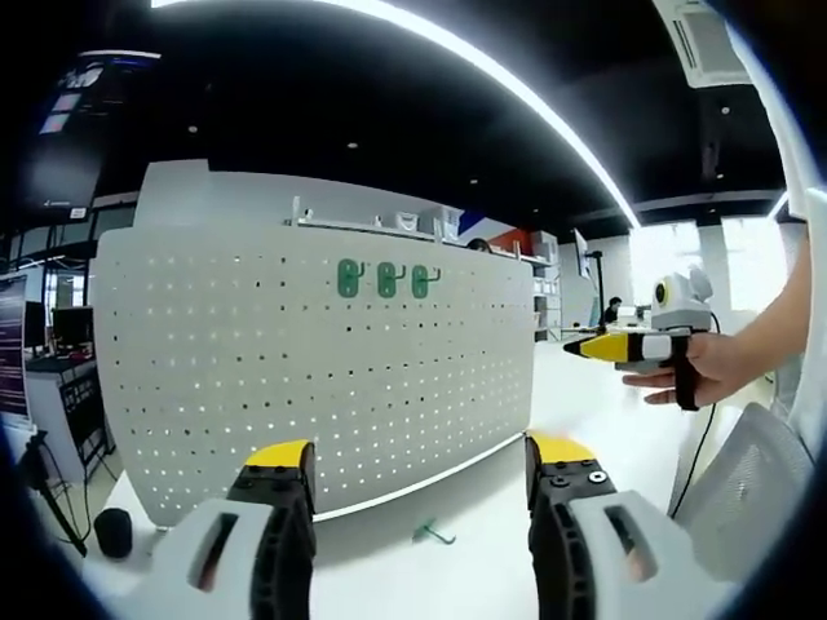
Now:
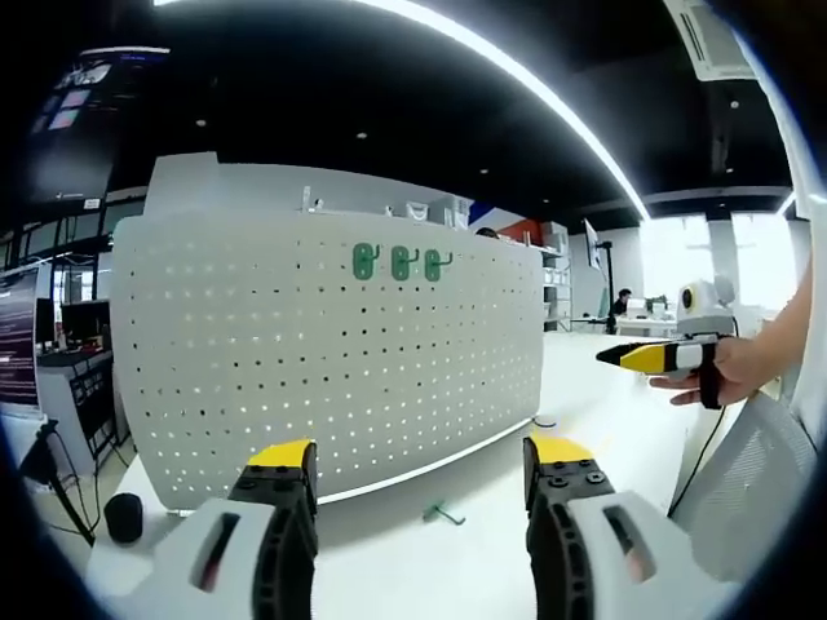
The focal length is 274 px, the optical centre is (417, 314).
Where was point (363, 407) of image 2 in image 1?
[350, 427]
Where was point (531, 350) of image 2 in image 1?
[521, 365]
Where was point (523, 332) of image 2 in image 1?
[513, 346]
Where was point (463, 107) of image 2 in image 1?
[454, 117]
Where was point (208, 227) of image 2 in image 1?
[191, 242]
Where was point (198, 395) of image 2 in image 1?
[182, 415]
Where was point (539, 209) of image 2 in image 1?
[529, 219]
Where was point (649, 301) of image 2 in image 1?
[639, 309]
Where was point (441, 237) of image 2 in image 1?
[428, 252]
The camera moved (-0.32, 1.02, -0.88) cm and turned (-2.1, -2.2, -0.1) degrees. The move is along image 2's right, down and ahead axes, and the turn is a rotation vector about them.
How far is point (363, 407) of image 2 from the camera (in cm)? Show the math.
Match in image 1: (350, 427)
Lens distortion: too large to triangulate
Estimated depth ≈ 32.5 cm
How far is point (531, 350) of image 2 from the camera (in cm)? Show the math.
Match in image 1: (521, 365)
Lens distortion: too large to triangulate
Estimated depth ≈ 52.0 cm
